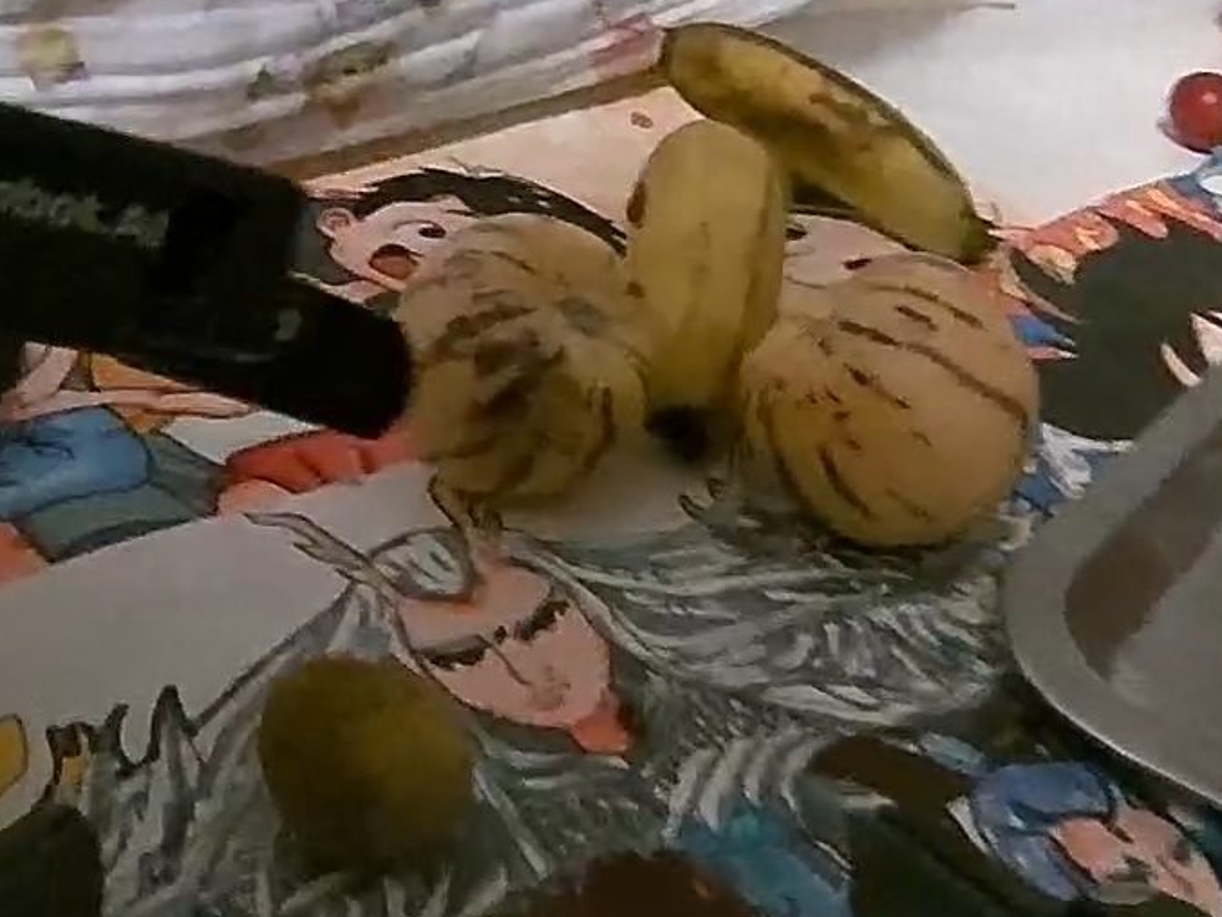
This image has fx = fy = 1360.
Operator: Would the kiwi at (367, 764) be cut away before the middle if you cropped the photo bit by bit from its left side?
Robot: Yes.
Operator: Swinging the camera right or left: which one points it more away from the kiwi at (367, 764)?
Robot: Right.
